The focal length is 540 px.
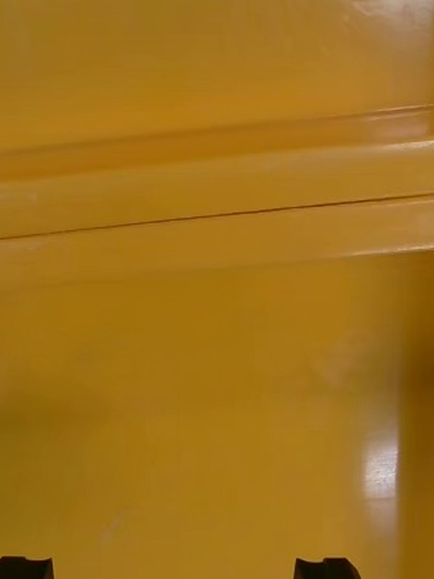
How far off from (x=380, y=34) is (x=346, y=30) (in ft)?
0.040

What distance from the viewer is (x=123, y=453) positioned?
0.240 meters

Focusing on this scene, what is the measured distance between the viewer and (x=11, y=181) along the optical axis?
0.140m

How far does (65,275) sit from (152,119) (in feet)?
0.259

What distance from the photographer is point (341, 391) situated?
0.239 m

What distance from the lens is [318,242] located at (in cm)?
14.9

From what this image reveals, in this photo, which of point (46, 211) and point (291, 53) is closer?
point (46, 211)

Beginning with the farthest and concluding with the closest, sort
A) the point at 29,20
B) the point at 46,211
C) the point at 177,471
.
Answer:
the point at 177,471 > the point at 29,20 > the point at 46,211

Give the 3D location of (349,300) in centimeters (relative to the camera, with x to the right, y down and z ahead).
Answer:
(5.4, 0.5, 22.6)

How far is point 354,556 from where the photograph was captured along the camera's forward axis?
0.884 feet

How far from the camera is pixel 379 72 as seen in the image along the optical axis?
0.650 feet

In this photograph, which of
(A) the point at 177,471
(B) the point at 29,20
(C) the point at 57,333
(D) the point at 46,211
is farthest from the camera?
(A) the point at 177,471

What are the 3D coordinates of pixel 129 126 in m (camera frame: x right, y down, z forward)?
(-0.032, -0.060, 0.197)

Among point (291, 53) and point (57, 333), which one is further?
point (57, 333)

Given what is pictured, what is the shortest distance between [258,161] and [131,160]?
3.6cm

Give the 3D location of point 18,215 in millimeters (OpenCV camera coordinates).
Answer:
(-53, -20, 141)

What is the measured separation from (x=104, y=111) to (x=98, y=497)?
0.172m

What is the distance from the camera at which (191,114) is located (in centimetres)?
19.7

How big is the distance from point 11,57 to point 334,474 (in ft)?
0.729

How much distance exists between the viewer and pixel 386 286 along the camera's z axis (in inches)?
8.84

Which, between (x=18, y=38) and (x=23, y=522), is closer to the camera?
(x=18, y=38)

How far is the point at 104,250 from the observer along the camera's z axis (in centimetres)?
14.5

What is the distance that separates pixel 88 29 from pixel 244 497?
209 mm
